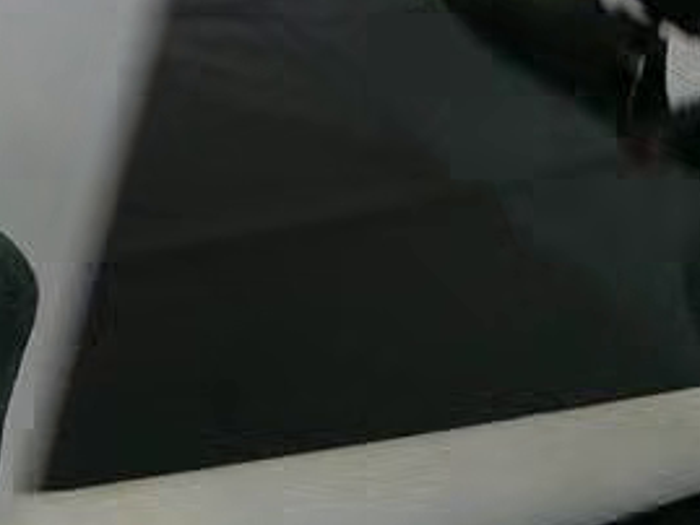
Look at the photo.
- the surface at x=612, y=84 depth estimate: 28.9 centimeters.
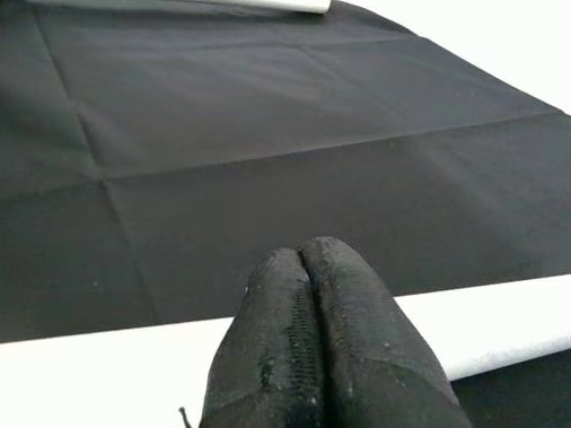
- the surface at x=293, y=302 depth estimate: 7.2 centimeters.
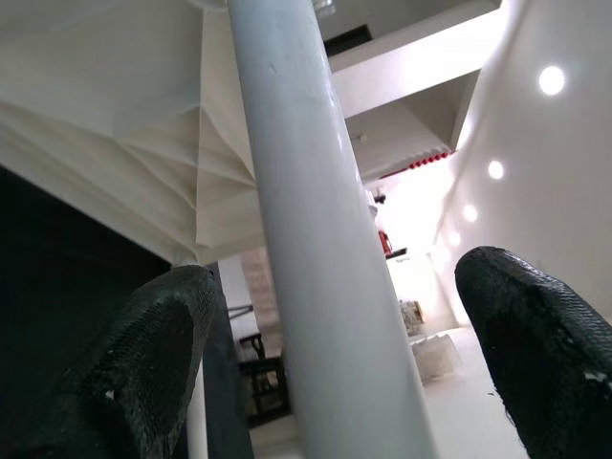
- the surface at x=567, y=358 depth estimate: 6.2 centimeters.
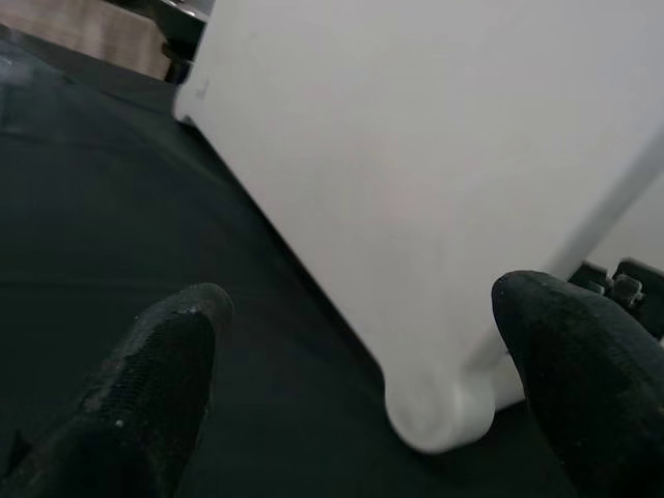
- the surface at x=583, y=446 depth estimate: 6.9 centimeters.
